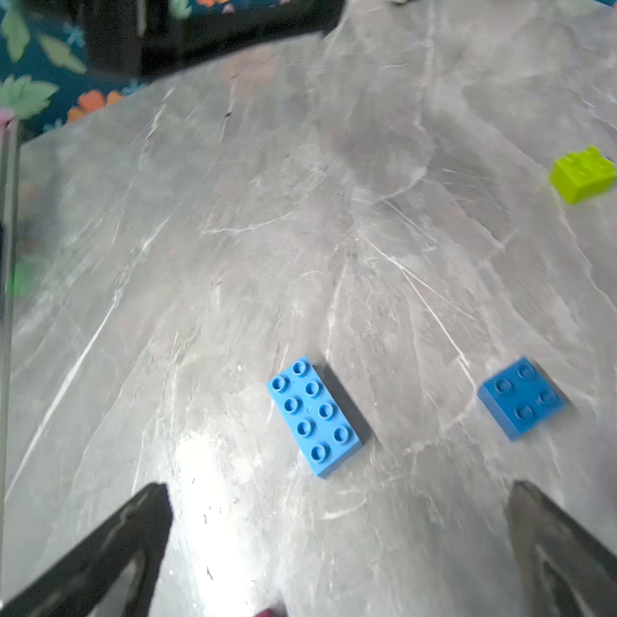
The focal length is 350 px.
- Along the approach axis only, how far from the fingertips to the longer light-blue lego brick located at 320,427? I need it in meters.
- Roughly 0.094 meters ahead of the tips.
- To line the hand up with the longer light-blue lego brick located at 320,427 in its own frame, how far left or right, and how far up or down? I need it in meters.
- Go 0.006 meters left and 0.068 meters down.
